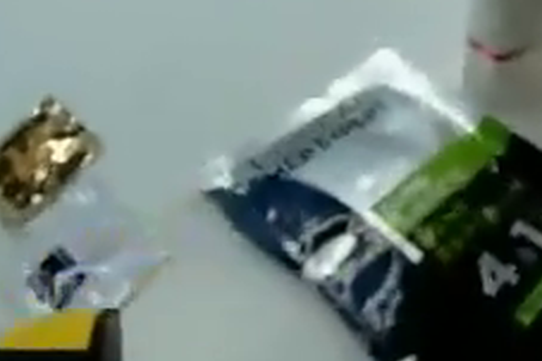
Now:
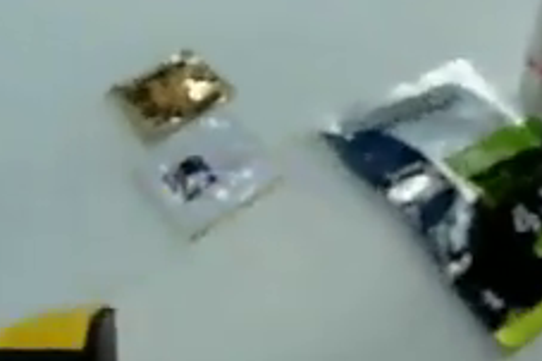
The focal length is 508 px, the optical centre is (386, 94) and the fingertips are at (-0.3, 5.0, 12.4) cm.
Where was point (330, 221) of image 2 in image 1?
[233, 316]
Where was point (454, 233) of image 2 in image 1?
[395, 319]
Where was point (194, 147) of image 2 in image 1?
[58, 234]
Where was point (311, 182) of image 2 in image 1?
[205, 262]
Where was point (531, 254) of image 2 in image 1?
[512, 325]
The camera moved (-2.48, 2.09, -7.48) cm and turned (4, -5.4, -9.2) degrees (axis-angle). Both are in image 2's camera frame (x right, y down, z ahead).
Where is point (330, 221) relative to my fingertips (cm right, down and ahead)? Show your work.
Match in image 1: (233, 316)
Lens distortion: too large to triangulate
Depth by eye ≈ 23.1 cm
Right of the camera = (x − centre x) × depth / focal length = (330 − 386) × 23.1 / 508 = -2.5 cm
Down from the camera = (y − centre y) × depth / focal length = (221 − 94) × 23.1 / 508 = 5.8 cm
Offset = (right, down, depth) − fingertips = (-2.5, 5.8, 23.1) − (-0.3, 5.0, 12.4) = (-2.2, 0.8, 10.7) cm
Between the fingers? no
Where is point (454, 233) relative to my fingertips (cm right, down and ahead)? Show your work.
Match in image 1: (395, 319)
Lens distortion: significant, but it mostly cancels in the depth
Corrected for the turn = (395, 319) rotated by (-4, 5.4, 9.2) degrees = (404, 366)
Disparity in y = 366 − 233 = 133 px
Pixels from centre = 366 − 94 = 272 px
Depth = (focal length × move down − pixels from centre × move ahead) / disparity = (508 × 2.09 − 272 × (-7.48)) / 133 = (1061.72 − (-2034.56)) / 133 = 3096.28 / 133 = 23.3 cm
Right of the camera ≈ 3.2 cm
Down from the camera ≈ 6.6 cm
Offset = (right, down, depth) − fingertips = (3.2, 6.6, 23.3) − (-0.3, 5.0, 12.4) = (3.5, 1.6, 10.9) cm
Between the fingers? no
